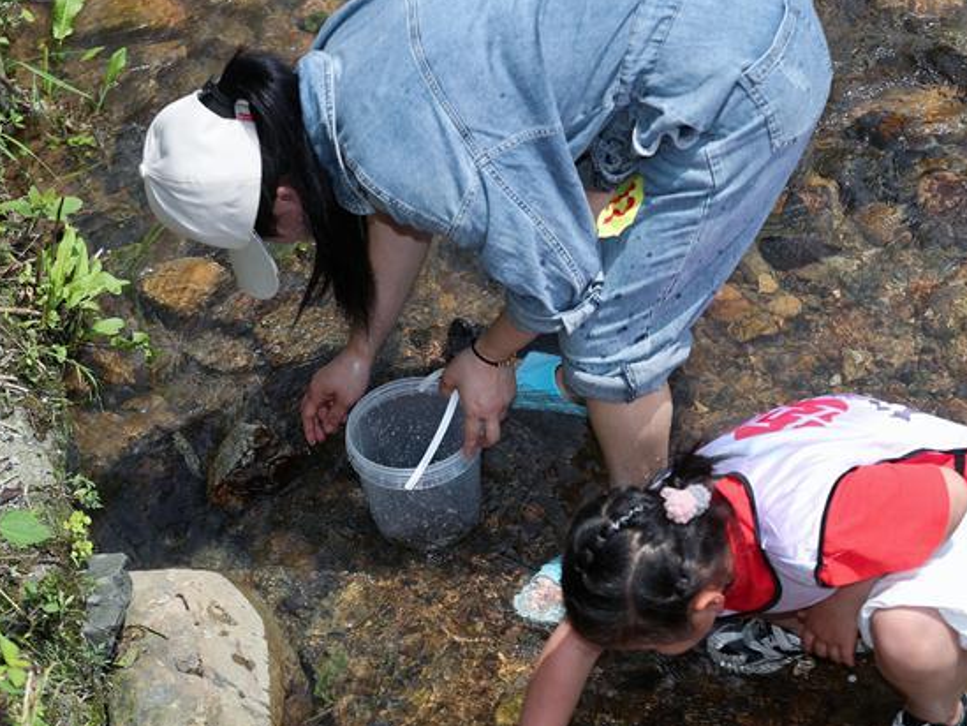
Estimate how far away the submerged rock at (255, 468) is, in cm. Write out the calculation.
Opposite edges: (268, 425), (222, 506)
True size ≈ 20.2 cm
Size in pixels = sqrt((268 - 222)^2 + (506 - 425)^2) = 93 px
Focal length ≈ 1470 px
Depth = focal length * true size / size in pixels = 1470 * 20.2 / 93 = 319.3 cm
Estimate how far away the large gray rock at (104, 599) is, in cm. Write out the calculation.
Opposite edges: (110, 552), (104, 658)
True size ≈ 19.8 cm
Size in pixels = sqrt((110 - 104)^2 + (658 - 552)^2) = 106 px
Depth = focal length * true size / size in pixels = 1470 * 19.8 / 106 = 274.6 cm
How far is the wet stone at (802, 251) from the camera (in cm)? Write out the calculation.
Opposite edges: (758, 250), (838, 250)
True size ≈ 19.7 cm
Size in pixels = 838 - 758 = 80 px
Depth = focal length * true size / size in pixels = 1470 * 19.7 / 80 = 362.0 cm
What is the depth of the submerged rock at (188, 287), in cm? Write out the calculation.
Opposite edges: (138, 281), (227, 280)
True size ≈ 21.6 cm
Size in pixels = sqrt((227 - 138)^2 + (281 - 280)^2) = 89 px
Depth = focal length * true size / size in pixels = 1470 * 21.6 / 89 = 356.8 cm
